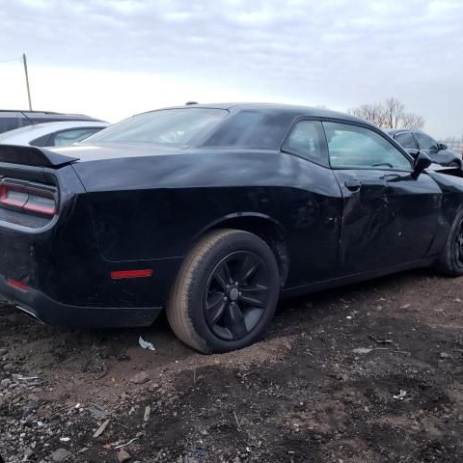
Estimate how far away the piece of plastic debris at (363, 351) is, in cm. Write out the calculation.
Opposite edges: (352, 349), (373, 349)
Actual size ~ 12.9 cm
Size in pixels = 373 - 352 = 21 px
Focal length ~ 510 px
Depth = focal length * actual size / size in pixels = 510 * 12.9 / 21 = 313.3 cm
